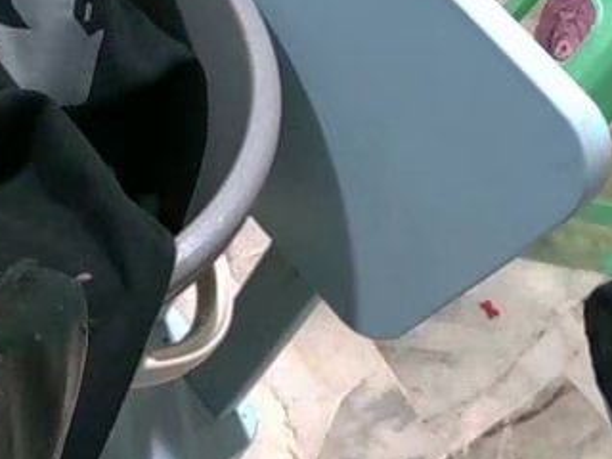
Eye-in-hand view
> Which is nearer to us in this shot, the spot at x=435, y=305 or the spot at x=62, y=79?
The spot at x=62, y=79
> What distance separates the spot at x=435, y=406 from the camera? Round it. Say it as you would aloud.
Ninety-one centimetres
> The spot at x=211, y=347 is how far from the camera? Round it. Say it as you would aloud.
Thirty-one centimetres
